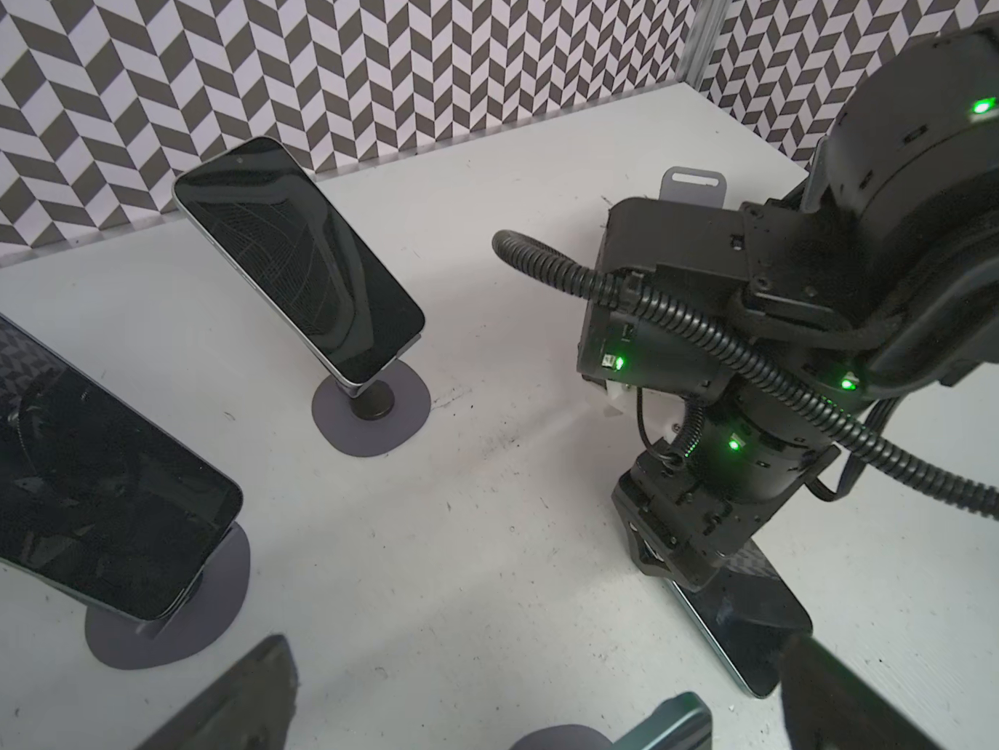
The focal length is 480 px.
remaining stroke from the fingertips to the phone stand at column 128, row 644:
4.9 inches
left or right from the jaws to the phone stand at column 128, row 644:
Left
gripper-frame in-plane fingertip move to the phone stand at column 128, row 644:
Left 8.8 inches, down 6.2 inches
